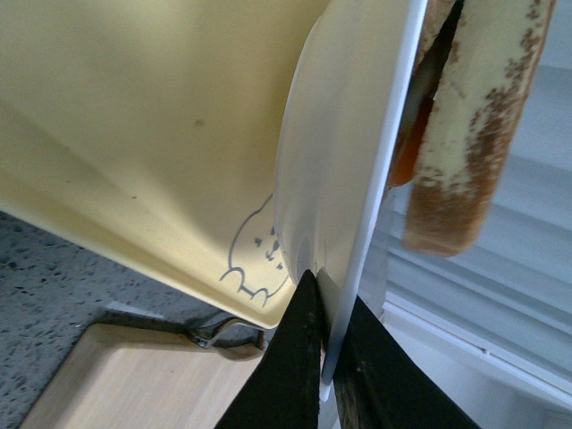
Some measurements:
1. Out of the point at (357, 163) and the point at (449, 285), which one is the farther away?
the point at (449, 285)
2. am i right that the point at (208, 243) is further from camera than the point at (88, 308)
yes
3. Estimate how far from the lens the point at (523, 306) is. In mm, please.
786 millimetres
4. Is it more than 70 millimetres from the camera to the point at (179, 186)?
yes
5. The point at (449, 285) from the point at (357, 163), distance? In mm, please.
951 millimetres
6. 200 millimetres — is the point at (247, 51) closer than that to the camera?
yes
7. How far apart, point to point, are the point at (523, 306) and the point at (247, 51)? In mm, please.
884 millimetres
